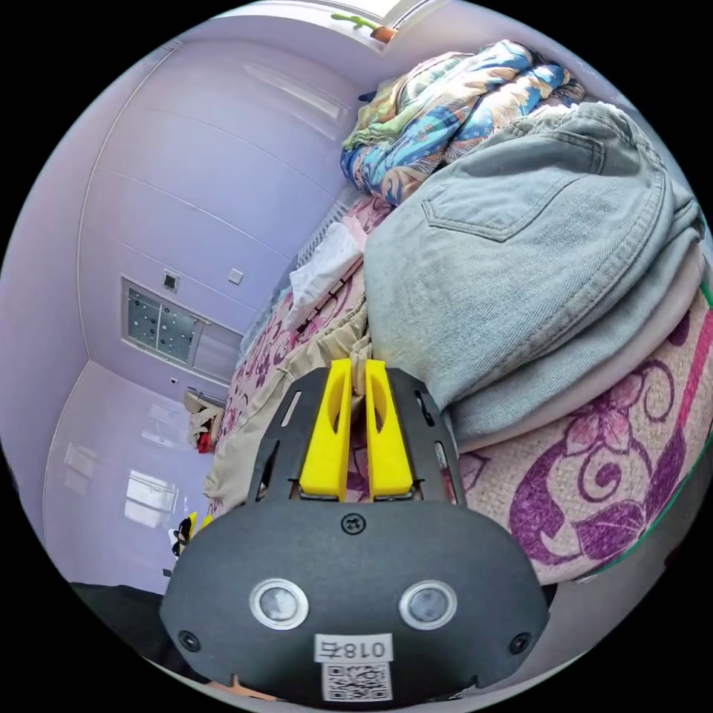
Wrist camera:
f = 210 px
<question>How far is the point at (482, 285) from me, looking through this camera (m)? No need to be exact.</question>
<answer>0.10 m</answer>
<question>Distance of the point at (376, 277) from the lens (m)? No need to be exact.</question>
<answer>0.22 m</answer>
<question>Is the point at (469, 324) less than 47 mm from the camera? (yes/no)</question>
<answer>No</answer>
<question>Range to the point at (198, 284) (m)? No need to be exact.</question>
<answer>1.39 m</answer>
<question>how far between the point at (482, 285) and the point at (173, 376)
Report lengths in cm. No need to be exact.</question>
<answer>310 cm</answer>
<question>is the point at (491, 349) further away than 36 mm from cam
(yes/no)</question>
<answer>Yes</answer>
